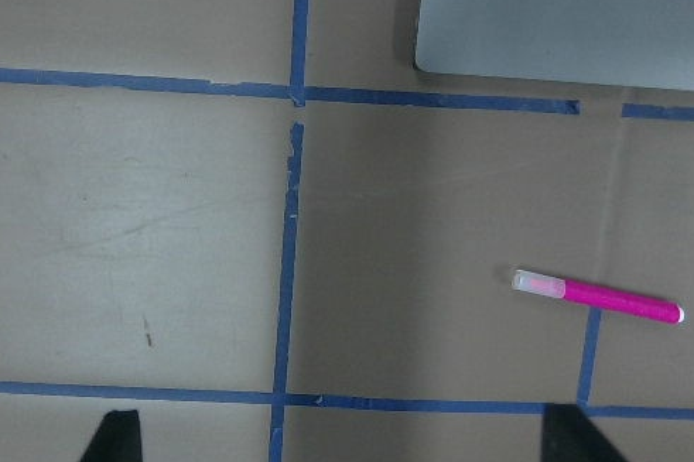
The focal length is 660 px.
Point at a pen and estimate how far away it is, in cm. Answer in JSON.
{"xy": [597, 294], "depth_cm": 48.6}
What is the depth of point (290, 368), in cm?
50.1
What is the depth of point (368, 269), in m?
0.488
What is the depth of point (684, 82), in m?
0.460
